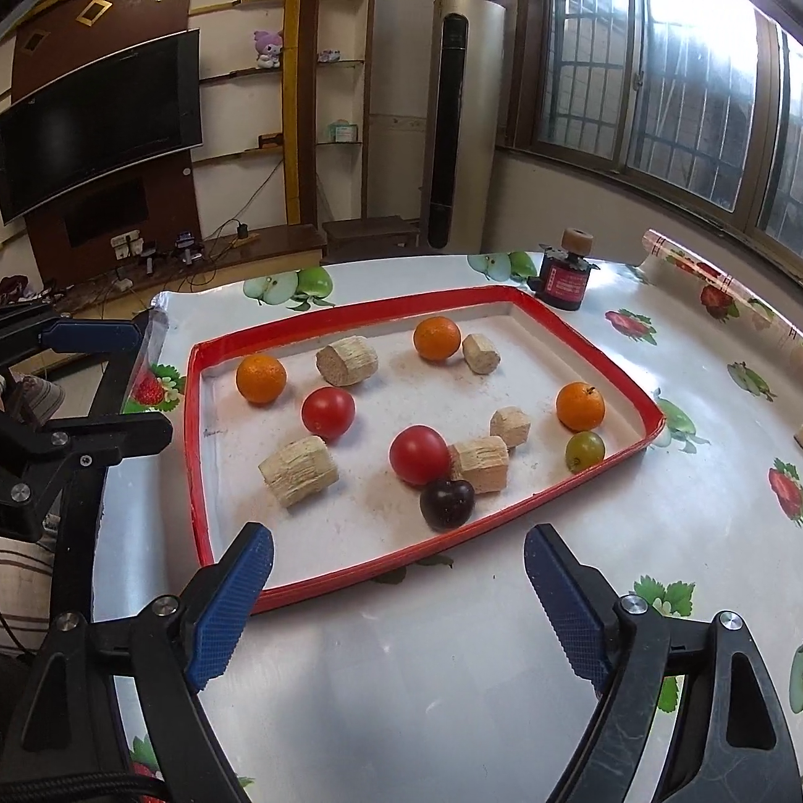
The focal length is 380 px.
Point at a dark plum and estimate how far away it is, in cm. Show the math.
Location: (447, 504)
Edges: (419, 506), (474, 506)
Apparent span = 474 - 419 = 55 px
Physical span ≈ 2.7 cm
Depth = focal length * physical span / apparent span = 380 * 2.7 / 55 = 18.7 cm
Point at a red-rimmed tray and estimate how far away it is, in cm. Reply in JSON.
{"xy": [196, 445], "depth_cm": 20.0}
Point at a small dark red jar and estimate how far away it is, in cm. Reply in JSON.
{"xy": [564, 278], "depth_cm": 36.3}
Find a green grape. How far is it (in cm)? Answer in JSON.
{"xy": [585, 451], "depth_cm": 21.0}
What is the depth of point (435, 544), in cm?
15.9
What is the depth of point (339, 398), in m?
0.22
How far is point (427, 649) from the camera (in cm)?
15.0
